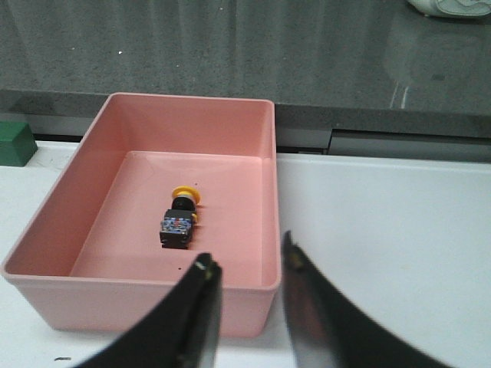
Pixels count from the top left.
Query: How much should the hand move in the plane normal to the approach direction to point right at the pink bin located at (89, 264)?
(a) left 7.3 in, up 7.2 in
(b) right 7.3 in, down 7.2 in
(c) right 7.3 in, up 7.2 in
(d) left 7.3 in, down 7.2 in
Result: d
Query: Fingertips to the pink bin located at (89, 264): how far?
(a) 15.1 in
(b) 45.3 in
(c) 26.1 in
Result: a
